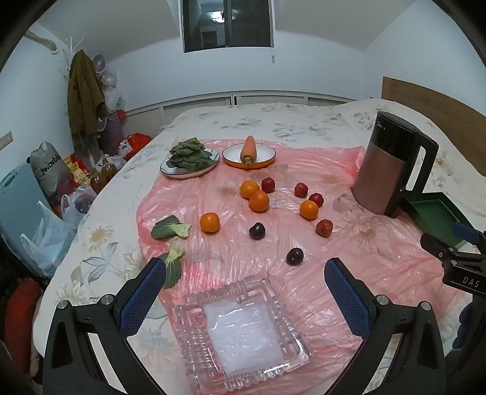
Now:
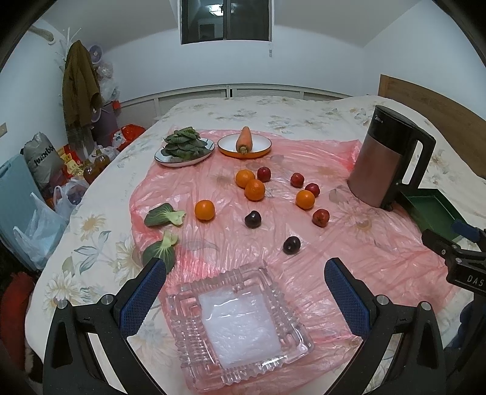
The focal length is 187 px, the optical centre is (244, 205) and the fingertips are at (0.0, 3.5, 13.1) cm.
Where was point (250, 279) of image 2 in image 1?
[253, 290]
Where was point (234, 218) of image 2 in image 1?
[238, 230]
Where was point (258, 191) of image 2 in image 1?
[262, 203]
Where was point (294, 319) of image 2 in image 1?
[296, 329]
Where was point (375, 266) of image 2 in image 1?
[377, 276]
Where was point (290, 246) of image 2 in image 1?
[294, 257]
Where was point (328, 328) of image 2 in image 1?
[329, 338]
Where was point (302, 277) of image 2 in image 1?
[304, 288]
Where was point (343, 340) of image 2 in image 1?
[343, 349]
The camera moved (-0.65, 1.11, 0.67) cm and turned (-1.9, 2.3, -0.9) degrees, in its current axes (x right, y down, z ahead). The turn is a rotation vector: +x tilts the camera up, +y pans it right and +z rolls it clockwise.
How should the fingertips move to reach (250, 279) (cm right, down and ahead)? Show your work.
Same point in image 1: (253, 290)
Lens distortion: small
Without the rotation = (253, 290) rotated by (1.9, -2.3, 0.9) degrees = (244, 283)
Shift in x = 244 - 250 = -6 px, too small to triangulate
Estimated depth ≈ 24.5 cm
Right of the camera ≈ 0.8 cm
Down from the camera ≈ 10.3 cm
Offset = (right, down, depth) - fingertips = (0.8, 10.3, 24.5) - (0.0, 3.5, 13.1) = (0.8, 6.8, 11.4) cm
Would closing now pinch that exact spot? no
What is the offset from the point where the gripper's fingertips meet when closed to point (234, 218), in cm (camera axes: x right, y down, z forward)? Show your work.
Same point in image 1: (238, 230)
Lens distortion: small
Without the rotation = (238, 230) rotated by (1.9, -2.3, 0.9) degrees = (230, 224)
Shift in y = 224 - 218 = 6 px, too small to triangulate
Estimated depth ≈ 34.1 cm
Right of the camera = (x - centre x) × depth / focal length = (234 - 244) × 34.1 / 187 = -1.8 cm
Down from the camera = (y - centre y) × depth / focal length = (218 - 205) × 34.1 / 187 = 2.4 cm
Offset = (right, down, depth) - fingertips = (-1.8, 2.4, 34.1) - (0.0, 3.5, 13.1) = (-1.8, -1.1, 21.0) cm
Would closing now pinch that exact spot? no
